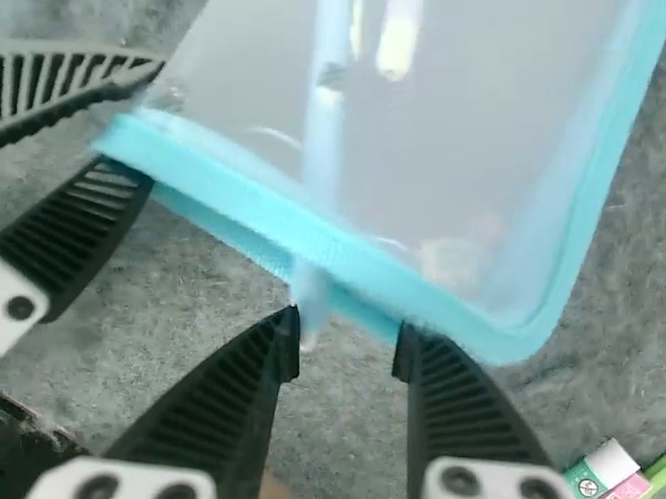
Can you tell me which is farther away, the spot at (x=59, y=393) or the spot at (x=400, y=162)?
Answer:
The spot at (x=59, y=393), by depth.
Straight-line distance, the spot at (x=236, y=200) to the spot at (x=7, y=448)?
Answer:
I'd say 0.243 m.
What's the camera's distance to the spot at (x=236, y=200)?
Answer:
Somewhere near 0.127 m.
I want the one farther from the camera, the spot at (x=7, y=448) or the spot at (x=581, y=77).
Answer:
The spot at (x=7, y=448), it's more distant.
What distance is there between the spot at (x=59, y=393) and the spot at (x=581, y=77)?
Answer:
0.312 m
